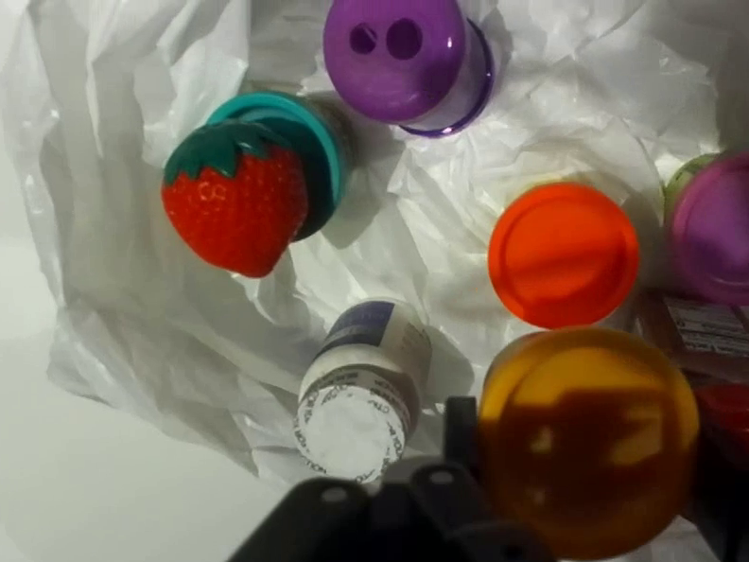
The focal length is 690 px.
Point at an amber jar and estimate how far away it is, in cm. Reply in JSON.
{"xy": [599, 415], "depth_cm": 14.4}
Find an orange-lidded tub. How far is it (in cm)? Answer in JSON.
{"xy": [566, 255], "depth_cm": 24.0}
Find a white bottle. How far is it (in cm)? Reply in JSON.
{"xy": [362, 387], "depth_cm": 23.4}
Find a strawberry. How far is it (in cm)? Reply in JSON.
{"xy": [239, 203], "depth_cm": 20.4}
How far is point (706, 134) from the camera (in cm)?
25.9
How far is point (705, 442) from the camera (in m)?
0.15
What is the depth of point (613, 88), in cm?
25.4
